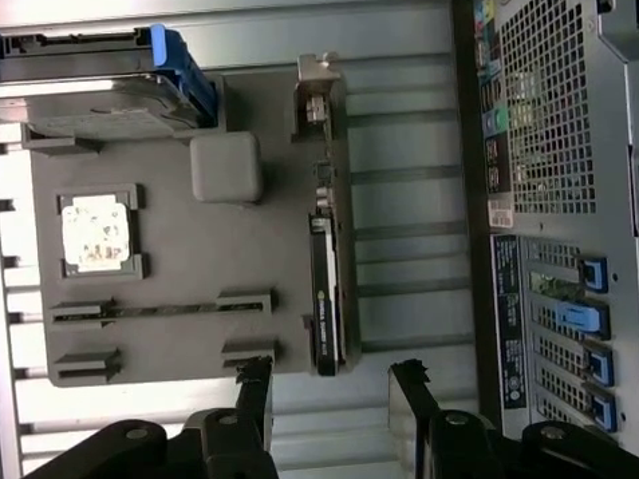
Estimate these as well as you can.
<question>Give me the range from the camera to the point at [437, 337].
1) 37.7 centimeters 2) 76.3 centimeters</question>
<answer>1</answer>
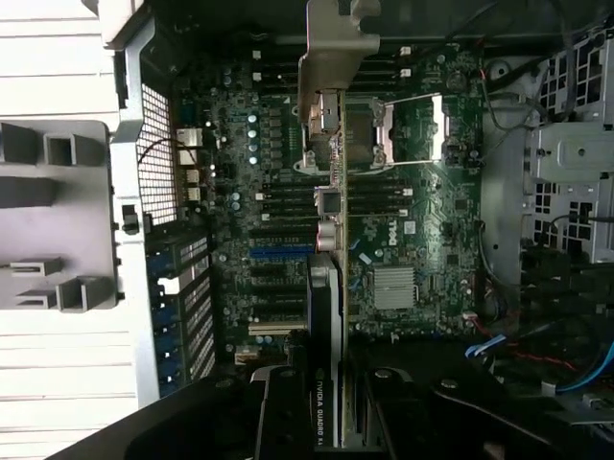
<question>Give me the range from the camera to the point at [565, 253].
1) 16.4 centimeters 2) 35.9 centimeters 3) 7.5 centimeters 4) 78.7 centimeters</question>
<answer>2</answer>
